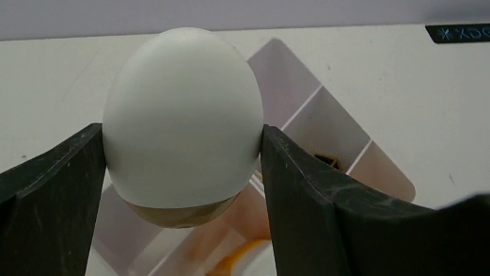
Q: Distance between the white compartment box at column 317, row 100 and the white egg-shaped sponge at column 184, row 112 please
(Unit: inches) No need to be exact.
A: 7
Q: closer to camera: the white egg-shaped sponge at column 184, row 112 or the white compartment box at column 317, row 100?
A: white egg-shaped sponge
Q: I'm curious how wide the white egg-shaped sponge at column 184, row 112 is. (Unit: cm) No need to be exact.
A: 6
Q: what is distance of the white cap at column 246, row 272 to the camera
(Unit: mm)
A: 203
